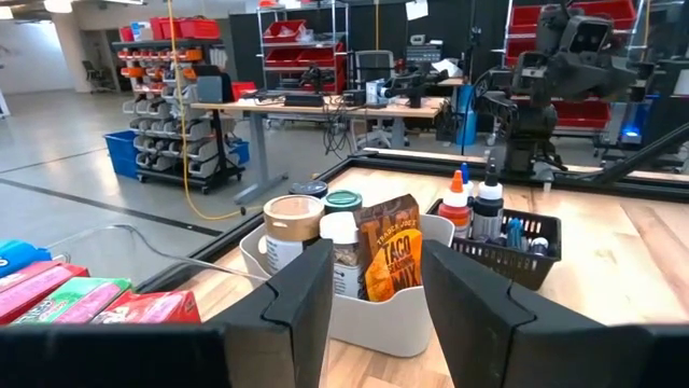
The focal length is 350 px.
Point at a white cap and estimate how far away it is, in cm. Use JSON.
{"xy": [338, 230], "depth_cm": 30.0}
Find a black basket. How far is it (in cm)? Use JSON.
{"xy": [522, 265], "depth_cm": 37.0}
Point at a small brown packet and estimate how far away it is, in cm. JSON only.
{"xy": [389, 225], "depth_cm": 31.1}
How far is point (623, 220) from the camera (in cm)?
54.1
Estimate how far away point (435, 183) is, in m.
0.712
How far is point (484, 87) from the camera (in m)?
0.814
